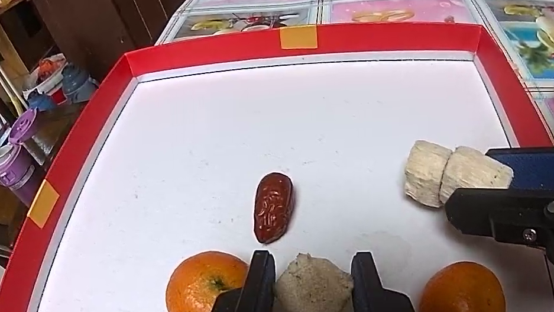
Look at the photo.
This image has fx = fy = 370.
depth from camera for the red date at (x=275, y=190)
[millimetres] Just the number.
157

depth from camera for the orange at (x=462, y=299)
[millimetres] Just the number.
106

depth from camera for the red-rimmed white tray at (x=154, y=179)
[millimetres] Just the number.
191

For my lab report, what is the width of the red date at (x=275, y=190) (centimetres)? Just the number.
1.6

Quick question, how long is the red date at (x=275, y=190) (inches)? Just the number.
1.2

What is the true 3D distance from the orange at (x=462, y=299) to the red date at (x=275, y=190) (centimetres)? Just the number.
8.9

